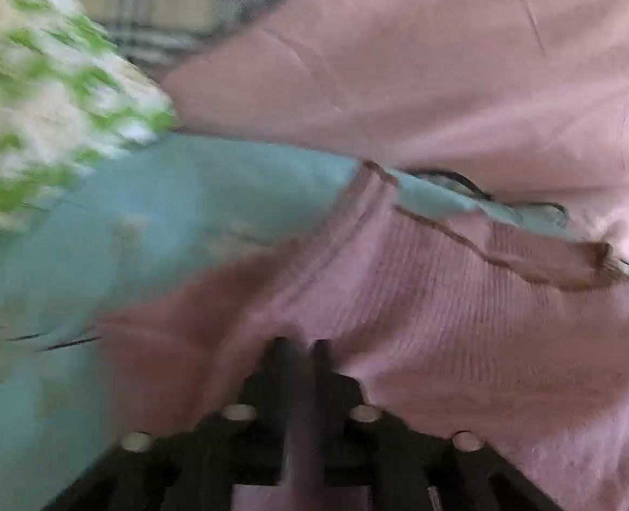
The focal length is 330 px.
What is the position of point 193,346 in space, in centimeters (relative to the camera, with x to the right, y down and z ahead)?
(-5.0, 3.8, 12.6)

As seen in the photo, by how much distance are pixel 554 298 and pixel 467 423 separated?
11.3 centimetres

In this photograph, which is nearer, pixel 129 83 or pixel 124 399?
pixel 124 399

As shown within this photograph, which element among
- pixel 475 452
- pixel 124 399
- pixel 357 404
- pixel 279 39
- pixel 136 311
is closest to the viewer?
pixel 475 452

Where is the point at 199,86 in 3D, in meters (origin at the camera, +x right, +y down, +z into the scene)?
(-0.069, -0.104, 0.174)

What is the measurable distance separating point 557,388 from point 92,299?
24.3cm

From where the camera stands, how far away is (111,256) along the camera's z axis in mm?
143

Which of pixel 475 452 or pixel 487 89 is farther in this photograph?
pixel 487 89

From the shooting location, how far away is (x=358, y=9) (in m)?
0.135

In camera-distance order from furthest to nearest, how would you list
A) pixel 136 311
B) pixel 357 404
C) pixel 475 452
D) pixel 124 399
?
pixel 136 311
pixel 124 399
pixel 357 404
pixel 475 452

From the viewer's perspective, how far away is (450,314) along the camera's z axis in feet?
0.492

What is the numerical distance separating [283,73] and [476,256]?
15.2 cm

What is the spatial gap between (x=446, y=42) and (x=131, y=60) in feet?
0.588

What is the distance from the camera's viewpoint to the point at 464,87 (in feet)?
0.531

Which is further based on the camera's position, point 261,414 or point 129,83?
point 129,83

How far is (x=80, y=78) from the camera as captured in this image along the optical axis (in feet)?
0.408

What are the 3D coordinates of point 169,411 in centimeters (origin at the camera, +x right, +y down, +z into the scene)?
(-5.5, 6.0, 10.8)

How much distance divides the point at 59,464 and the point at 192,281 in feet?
0.350

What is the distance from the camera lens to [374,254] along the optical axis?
0.511ft

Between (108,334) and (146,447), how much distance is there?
0.082 meters

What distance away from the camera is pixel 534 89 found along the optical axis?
15.2 cm

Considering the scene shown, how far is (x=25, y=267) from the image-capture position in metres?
0.126

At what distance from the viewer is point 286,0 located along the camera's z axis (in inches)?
5.27
